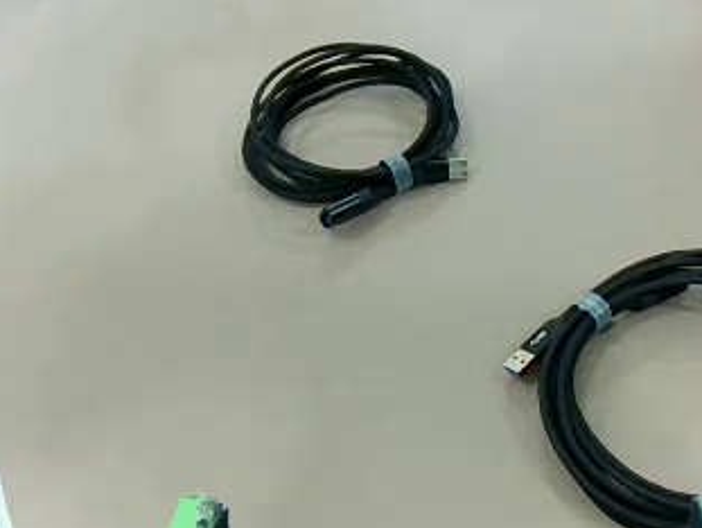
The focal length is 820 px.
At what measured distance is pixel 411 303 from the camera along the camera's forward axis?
42.4 centimetres

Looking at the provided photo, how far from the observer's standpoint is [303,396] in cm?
39.7

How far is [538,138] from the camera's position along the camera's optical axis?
1.614 feet

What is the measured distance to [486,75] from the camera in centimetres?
54.4

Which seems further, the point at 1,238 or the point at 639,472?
the point at 1,238

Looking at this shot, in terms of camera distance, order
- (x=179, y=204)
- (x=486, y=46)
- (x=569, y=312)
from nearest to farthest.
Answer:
(x=569, y=312) < (x=179, y=204) < (x=486, y=46)

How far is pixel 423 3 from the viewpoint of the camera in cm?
61.8

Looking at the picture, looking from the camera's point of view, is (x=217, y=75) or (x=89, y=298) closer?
(x=89, y=298)

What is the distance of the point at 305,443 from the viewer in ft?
1.245

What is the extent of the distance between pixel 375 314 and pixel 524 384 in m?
0.088

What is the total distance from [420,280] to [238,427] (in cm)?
12.4

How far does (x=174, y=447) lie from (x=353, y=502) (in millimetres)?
96

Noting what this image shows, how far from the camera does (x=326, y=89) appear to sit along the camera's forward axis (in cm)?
54.9

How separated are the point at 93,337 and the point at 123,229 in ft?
0.273

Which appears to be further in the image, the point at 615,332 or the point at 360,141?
the point at 360,141

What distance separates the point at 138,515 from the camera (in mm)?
367

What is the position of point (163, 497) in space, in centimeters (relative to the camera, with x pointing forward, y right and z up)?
(37.2, -9.1, -11.0)

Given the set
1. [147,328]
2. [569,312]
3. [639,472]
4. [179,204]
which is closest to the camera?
[639,472]

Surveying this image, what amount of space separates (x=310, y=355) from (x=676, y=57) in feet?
1.103

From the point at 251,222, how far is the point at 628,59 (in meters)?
0.283

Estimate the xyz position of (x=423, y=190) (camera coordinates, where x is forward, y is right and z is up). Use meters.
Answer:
(0.479, 0.042, 0.043)

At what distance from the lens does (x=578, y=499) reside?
1.106ft

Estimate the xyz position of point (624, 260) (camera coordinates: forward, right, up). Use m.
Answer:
(0.420, 0.146, 0.003)
